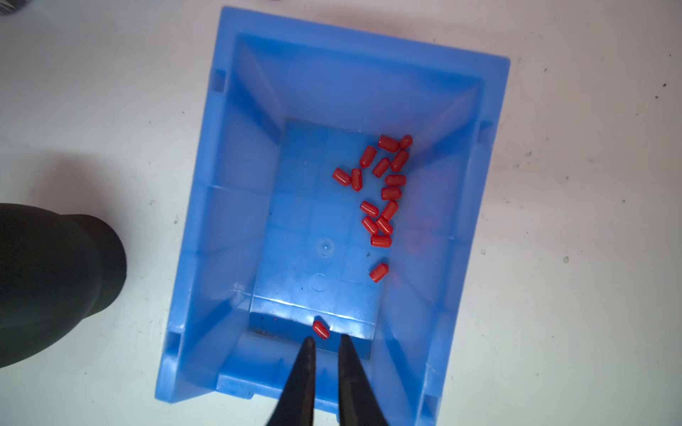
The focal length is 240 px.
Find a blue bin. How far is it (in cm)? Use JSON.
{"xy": [273, 227], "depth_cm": 24.1}
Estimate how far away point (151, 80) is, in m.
0.247
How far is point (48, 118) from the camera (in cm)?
25.1
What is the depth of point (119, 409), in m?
0.252
